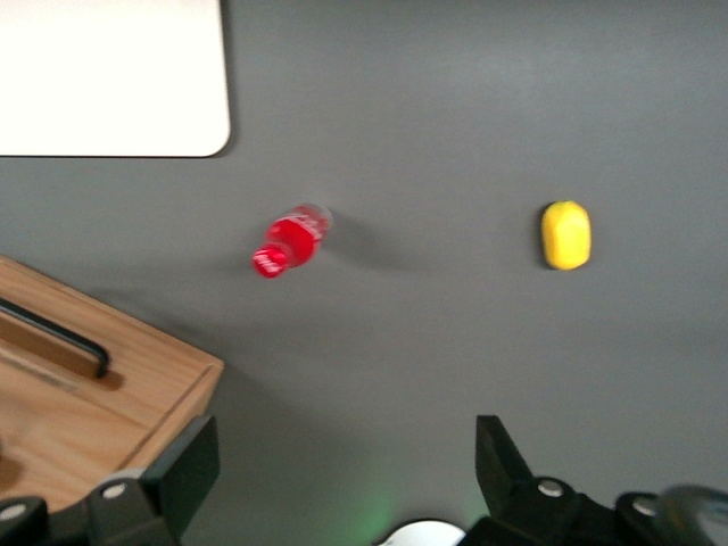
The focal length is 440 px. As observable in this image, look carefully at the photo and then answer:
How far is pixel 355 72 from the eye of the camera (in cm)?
48.8

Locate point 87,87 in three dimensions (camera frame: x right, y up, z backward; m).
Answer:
(-0.329, 0.217, -0.505)

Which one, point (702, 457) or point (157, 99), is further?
point (702, 457)

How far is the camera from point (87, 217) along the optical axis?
0.553 metres

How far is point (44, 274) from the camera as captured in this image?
0.579 meters

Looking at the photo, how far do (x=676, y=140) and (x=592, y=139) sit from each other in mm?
95

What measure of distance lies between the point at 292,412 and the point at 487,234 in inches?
14.32

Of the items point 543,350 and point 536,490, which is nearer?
point 536,490

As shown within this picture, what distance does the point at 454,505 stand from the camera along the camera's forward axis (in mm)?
663

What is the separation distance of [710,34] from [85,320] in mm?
783

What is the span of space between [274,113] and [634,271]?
0.478m

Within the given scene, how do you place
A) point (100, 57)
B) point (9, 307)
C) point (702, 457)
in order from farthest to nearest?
point (702, 457)
point (100, 57)
point (9, 307)

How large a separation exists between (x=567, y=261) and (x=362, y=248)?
240mm

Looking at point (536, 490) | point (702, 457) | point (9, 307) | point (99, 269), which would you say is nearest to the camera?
point (536, 490)

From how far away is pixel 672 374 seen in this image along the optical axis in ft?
1.915

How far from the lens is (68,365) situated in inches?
18.11

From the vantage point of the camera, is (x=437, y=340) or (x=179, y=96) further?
(x=437, y=340)

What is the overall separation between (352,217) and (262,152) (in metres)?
0.131

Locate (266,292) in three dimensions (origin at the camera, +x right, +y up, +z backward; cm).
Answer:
(-13.4, -2.5, -57.2)

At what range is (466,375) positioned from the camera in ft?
1.955

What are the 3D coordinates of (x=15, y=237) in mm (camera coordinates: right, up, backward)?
(-462, 48, -566)

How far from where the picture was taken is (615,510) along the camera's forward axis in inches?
3.71

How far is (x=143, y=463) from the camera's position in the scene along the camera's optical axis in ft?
1.332
